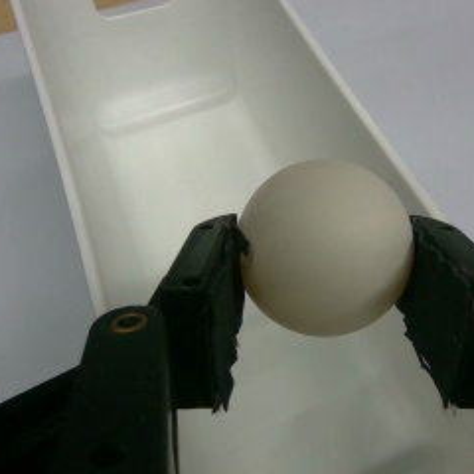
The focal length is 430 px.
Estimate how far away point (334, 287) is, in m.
0.086
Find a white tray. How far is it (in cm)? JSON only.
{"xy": [194, 93], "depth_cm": 26.4}
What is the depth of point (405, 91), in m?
0.275
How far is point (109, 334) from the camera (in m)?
0.068
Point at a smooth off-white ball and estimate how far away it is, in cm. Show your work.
Pixel: (324, 222)
Edges: (249, 247), (411, 247)
Size in pixels = 411 − 249 = 162 px
Actual size ≈ 3.5 cm
Depth = focal length × actual size / size in pixels = 430 × 3.5 / 162 = 9.3 cm
